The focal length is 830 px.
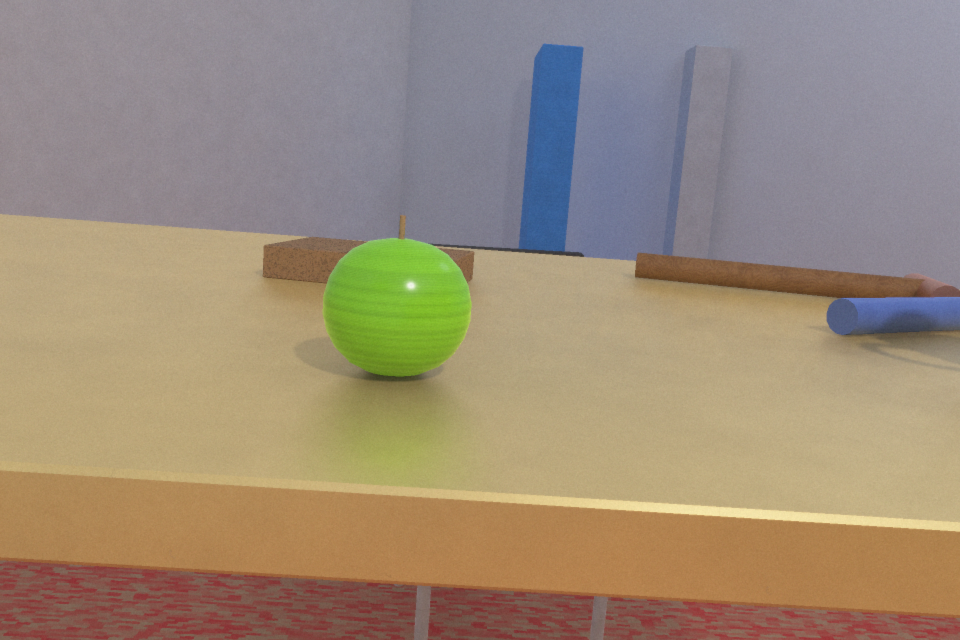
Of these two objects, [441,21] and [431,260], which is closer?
[431,260]

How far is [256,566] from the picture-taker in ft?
0.785

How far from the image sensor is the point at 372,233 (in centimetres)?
430.2

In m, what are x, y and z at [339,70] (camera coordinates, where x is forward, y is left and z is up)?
(3.923, 0.661, 1.174)

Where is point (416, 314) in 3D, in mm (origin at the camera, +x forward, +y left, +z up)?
(335, 25, 2)

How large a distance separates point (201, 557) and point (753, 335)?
40.2cm

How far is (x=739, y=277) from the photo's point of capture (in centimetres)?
79.1

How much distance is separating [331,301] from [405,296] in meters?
0.034

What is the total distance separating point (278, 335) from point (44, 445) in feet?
0.607

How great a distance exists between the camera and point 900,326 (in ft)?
1.904

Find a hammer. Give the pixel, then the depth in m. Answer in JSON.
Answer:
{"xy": [788, 278], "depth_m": 0.781}

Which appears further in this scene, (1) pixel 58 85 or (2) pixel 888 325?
(1) pixel 58 85

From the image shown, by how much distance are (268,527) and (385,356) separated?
11.4cm

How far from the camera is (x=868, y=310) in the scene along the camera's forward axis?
560 millimetres

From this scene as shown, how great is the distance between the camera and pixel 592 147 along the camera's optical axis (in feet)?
12.482

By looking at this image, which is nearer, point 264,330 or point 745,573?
point 745,573

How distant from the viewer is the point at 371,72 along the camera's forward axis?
4107 mm

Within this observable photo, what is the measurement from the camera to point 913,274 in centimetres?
80.7
